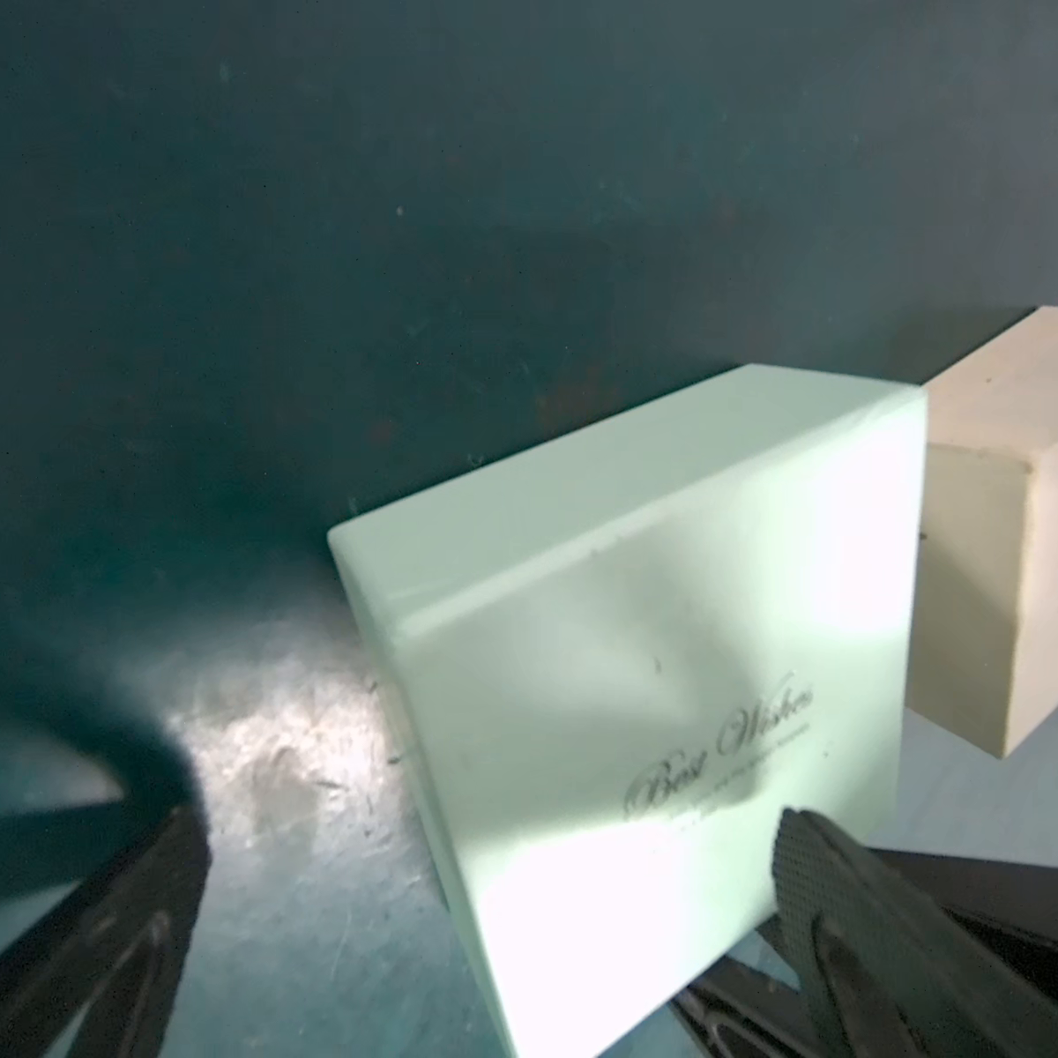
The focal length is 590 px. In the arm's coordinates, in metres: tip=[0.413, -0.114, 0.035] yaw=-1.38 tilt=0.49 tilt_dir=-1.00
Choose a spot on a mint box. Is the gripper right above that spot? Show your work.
Mint box: at (646, 679)
Going straight down, the gripper lands at: (496, 850)
Error right in the picture ≈ 0.016 m
Error up in the picture ≈ 0.032 m
Picture right, in the arm's axes = (cos(yaw), sin(yaw)) = (cos(-1.38), sin(-1.38)) = (0.190, -0.982)
Picture up, in the arm's axes = (-sin(yaw), cos(yaw)) = (0.982, 0.190)
Move = error right × picture right + error up × picture up = 0.016 × (0.190, -0.982) + 0.032 × (0.982, 0.190) = (0.034, -0.010) m
Goal = tip + move = (0.413, -0.114) + (0.034, -0.010) = (0.447, -0.124) m
Length of the move = √(0.034² + (-0.010)²) = 0.035 m
Lined up (within 0.02 m)? 0.035 ≥ 0.02, so no
